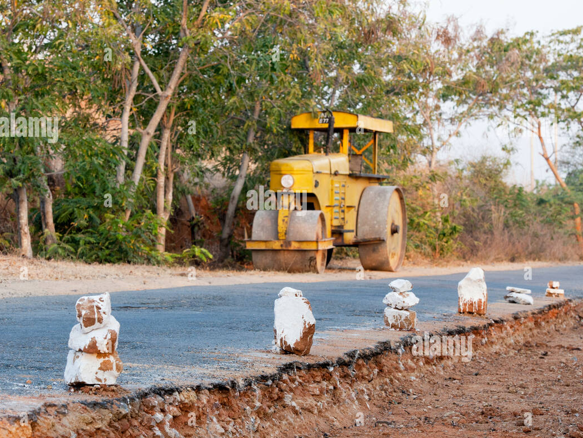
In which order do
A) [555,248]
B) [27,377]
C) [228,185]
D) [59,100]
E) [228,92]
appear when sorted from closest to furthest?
[27,377], [59,100], [228,92], [228,185], [555,248]

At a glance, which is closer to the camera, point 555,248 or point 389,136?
point 389,136

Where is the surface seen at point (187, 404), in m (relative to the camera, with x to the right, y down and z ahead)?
(-0.52, 0.92, 7.81)

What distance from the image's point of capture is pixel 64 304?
1619 centimetres

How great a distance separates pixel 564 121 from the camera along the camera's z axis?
66636 mm

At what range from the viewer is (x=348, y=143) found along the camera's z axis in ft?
107

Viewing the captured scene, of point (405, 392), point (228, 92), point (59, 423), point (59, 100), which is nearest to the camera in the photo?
point (59, 423)

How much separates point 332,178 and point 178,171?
5373 millimetres

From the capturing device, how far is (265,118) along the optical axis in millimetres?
36415

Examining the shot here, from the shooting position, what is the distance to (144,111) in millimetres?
32922

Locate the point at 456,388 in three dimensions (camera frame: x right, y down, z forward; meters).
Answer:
(1.30, 1.33, 12.38)

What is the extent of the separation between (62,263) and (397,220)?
11.4m

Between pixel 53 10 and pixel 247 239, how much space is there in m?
6.56

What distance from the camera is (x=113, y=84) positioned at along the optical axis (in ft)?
101

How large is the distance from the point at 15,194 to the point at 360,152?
8733 mm

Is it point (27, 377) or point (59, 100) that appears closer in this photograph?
point (27, 377)

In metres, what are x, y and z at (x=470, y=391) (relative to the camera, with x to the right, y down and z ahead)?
(1.39, 1.33, 12.15)

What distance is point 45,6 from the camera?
88.5 ft

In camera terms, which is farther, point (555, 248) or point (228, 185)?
point (555, 248)

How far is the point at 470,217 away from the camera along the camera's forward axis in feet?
182

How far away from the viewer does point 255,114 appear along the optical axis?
117 ft

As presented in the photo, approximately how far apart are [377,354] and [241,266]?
24.2 metres

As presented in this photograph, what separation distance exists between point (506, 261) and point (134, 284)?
95.0ft
